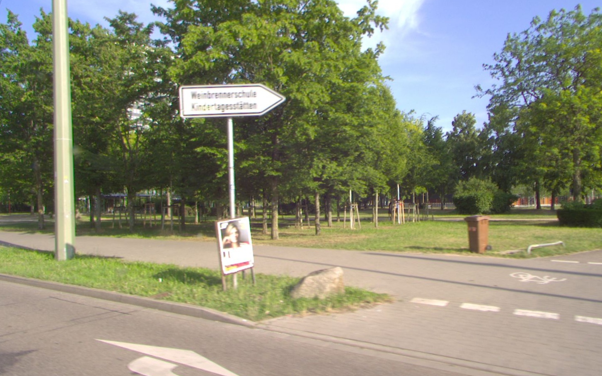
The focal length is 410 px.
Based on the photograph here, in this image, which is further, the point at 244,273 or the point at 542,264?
the point at 542,264

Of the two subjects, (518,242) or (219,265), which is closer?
(219,265)

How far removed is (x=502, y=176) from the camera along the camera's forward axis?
45.0 metres

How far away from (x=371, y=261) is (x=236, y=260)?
11.8 feet

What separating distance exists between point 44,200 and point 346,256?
2263 cm

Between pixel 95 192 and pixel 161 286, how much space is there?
56.6 ft

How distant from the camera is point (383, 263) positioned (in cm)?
887

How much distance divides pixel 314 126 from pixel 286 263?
6130 mm

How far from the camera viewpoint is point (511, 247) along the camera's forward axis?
11.3 metres

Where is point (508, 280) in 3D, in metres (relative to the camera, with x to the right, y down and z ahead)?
(3.66, 1.56, 6.88)

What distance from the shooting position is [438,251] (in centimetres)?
1060

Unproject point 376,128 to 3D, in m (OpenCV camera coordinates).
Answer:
(2.45, -1.82, 13.03)

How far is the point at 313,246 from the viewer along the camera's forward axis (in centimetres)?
1244

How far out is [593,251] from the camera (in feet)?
33.4

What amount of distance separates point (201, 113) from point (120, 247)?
851 centimetres

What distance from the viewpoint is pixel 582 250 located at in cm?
1012

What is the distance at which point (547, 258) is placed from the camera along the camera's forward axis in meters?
9.13

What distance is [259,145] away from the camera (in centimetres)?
1394

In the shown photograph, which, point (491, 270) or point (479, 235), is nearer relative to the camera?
point (491, 270)

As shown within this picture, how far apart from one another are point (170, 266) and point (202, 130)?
8.38 meters

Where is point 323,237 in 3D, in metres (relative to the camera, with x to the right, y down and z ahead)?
(0.91, 1.88, 16.12)

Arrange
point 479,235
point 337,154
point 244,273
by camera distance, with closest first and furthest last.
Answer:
point 244,273
point 479,235
point 337,154

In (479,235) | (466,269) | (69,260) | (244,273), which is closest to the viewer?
(244,273)
